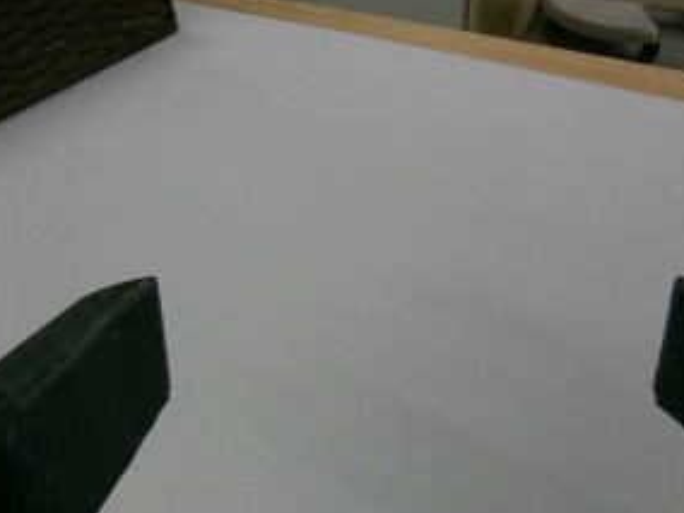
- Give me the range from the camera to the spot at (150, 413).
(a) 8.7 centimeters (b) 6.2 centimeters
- a
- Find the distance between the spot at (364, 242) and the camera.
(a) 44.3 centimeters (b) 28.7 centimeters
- b
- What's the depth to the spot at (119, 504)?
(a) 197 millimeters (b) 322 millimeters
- a
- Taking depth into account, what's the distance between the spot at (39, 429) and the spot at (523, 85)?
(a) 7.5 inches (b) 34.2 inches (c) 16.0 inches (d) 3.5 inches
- c
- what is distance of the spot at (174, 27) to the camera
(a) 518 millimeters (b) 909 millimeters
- a
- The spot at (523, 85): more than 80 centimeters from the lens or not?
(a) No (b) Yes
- a
